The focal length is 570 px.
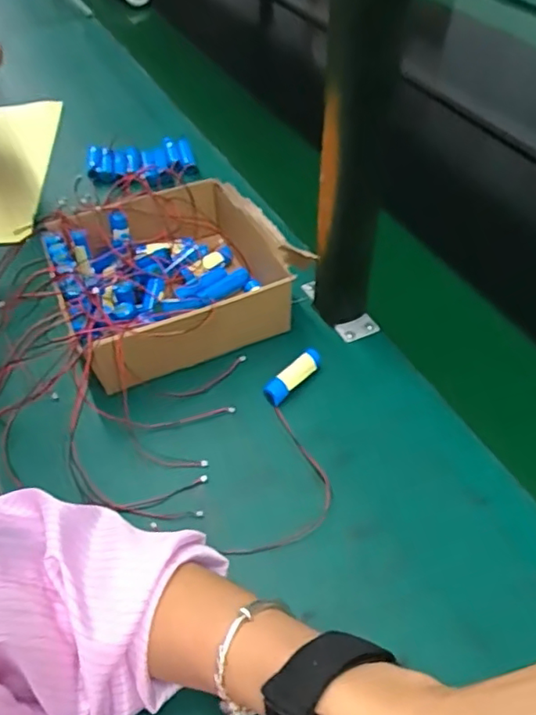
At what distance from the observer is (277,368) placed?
54.1cm

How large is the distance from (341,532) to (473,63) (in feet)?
5.17

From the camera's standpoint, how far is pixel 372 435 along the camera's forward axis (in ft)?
1.68

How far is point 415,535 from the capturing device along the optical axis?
44.5 cm

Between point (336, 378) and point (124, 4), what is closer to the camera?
point (336, 378)

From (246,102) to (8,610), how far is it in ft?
5.16

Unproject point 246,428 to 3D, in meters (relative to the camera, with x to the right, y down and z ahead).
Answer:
(-0.019, 0.065, 0.510)

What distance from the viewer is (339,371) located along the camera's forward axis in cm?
55.7

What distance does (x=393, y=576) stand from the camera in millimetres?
425

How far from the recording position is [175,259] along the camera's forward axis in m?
0.62

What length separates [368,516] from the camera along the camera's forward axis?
453 millimetres

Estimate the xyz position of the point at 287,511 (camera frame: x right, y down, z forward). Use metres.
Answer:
(0.016, 0.126, 0.454)

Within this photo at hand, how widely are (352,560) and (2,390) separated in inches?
13.43

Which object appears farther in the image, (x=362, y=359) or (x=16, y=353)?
(x=362, y=359)

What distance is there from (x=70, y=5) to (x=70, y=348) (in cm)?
101.3

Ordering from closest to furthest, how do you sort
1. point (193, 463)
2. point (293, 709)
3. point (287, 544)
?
point (293, 709) < point (287, 544) < point (193, 463)

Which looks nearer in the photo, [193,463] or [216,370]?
[193,463]

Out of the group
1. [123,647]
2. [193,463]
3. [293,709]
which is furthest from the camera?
[193,463]

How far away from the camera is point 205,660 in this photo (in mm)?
283

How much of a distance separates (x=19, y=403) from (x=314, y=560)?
292mm

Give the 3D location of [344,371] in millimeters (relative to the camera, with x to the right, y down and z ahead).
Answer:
(76, 14, 558)

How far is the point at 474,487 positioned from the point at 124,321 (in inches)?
13.49

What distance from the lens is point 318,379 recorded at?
547 millimetres
